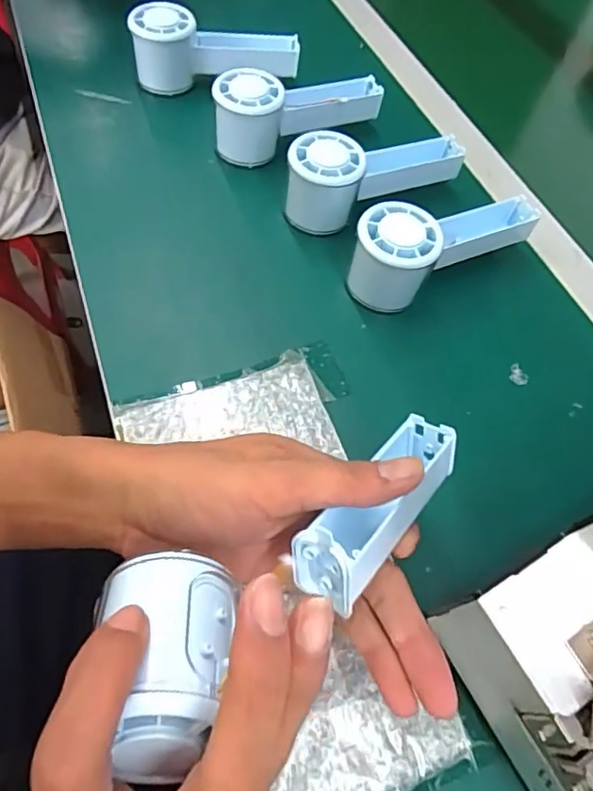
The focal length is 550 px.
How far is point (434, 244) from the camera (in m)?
0.380
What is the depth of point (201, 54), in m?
0.485
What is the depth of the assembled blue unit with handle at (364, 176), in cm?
44.0
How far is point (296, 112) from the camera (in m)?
0.453
